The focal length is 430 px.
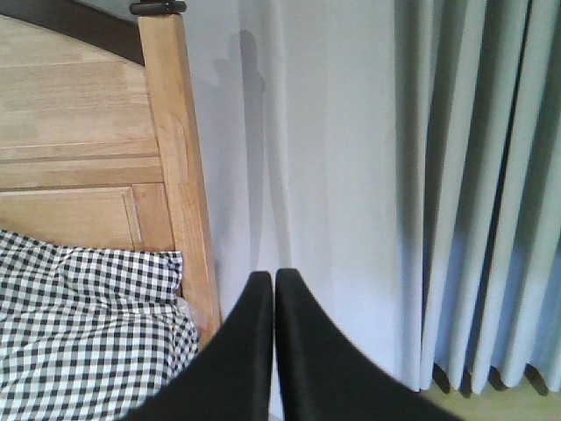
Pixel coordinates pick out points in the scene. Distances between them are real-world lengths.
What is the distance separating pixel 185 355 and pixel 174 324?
5.6 cm

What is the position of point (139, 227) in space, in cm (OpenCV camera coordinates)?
(-25.1, 6.8, 83.1)

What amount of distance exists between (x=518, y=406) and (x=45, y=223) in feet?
4.01

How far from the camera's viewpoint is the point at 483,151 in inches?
37.21

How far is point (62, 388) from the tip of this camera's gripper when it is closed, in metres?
0.63

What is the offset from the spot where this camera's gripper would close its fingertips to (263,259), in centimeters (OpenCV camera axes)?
(-1.8, 11.5, 81.7)

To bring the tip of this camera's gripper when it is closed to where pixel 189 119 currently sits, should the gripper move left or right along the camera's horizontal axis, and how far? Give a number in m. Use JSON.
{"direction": "left", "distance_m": 0.142}

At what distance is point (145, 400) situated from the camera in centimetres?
60.6

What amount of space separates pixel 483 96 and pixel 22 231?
0.97m

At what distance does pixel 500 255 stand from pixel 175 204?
2.425 feet

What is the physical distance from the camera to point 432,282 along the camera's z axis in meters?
1.04

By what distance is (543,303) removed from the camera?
3.655 ft

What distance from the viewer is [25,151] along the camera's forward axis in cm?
78.5

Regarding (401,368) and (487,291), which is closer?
(487,291)

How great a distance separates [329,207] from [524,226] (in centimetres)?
49.7

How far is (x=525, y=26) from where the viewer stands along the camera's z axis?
844 mm

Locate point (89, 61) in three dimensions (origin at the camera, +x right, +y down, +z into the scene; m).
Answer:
(-0.301, -0.215, 0.727)

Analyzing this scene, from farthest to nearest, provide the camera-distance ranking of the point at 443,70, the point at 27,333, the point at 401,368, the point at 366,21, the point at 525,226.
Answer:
the point at 401,368 > the point at 525,226 > the point at 443,70 > the point at 366,21 > the point at 27,333

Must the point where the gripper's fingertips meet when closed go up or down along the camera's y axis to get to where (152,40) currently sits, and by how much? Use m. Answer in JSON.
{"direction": "up", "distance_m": 0.269}

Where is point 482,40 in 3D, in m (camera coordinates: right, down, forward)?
(0.428, -0.306, 0.893)

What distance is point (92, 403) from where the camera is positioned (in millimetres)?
597

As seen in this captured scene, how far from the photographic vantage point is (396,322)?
948 mm

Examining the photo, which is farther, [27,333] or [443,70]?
[443,70]

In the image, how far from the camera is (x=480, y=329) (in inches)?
42.78

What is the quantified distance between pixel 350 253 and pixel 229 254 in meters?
0.26

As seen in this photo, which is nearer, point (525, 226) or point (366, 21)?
point (366, 21)

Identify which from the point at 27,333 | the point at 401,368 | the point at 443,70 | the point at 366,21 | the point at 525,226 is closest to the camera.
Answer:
the point at 27,333
